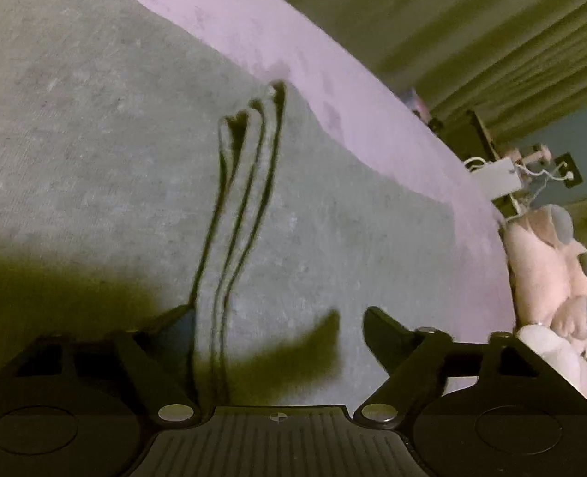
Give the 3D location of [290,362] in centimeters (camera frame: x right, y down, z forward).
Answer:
(-0.1, 5.9, 15.5)

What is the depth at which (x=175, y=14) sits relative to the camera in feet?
0.65

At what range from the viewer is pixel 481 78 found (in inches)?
49.05

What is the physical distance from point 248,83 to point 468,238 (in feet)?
1.38

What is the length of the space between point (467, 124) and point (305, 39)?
138.6cm

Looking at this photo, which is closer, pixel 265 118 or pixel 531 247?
pixel 265 118

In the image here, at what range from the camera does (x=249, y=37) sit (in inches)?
10.10

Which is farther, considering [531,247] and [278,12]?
[531,247]

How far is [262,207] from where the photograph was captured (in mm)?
177

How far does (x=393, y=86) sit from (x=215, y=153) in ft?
4.46

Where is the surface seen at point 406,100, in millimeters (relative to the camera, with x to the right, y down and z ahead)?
(461, -556, 1255)

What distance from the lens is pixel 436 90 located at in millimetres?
1322

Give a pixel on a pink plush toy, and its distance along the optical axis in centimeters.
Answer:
[553,275], 61.9 centimeters

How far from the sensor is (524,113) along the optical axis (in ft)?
4.62

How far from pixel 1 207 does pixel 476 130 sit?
1.68 metres

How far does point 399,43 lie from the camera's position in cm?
112.6

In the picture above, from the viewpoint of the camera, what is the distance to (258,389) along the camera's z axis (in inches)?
5.42

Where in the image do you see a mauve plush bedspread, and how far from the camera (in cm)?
[368,109], 38.3 cm

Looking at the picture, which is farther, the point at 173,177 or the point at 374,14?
the point at 374,14
